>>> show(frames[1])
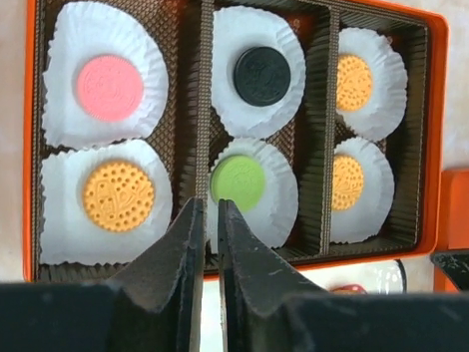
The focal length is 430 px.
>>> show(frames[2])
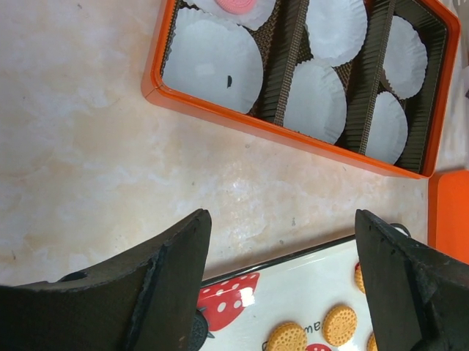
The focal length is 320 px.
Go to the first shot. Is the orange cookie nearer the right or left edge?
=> Left.
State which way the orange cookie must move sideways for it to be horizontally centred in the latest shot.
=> Left.
